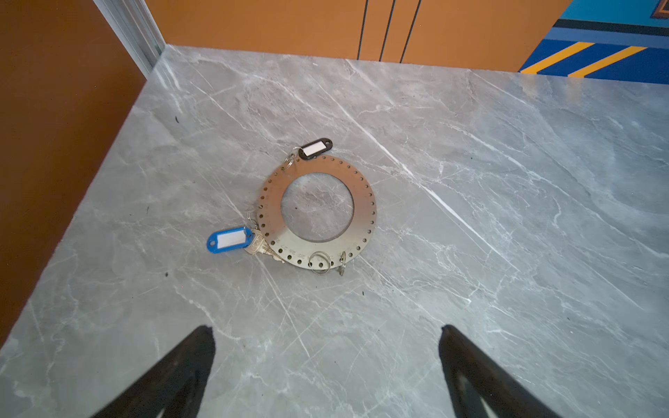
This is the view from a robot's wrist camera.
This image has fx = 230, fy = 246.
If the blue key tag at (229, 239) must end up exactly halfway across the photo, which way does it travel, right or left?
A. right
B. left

A

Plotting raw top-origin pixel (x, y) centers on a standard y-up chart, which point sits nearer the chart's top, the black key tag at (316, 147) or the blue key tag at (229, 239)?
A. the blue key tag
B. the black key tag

A

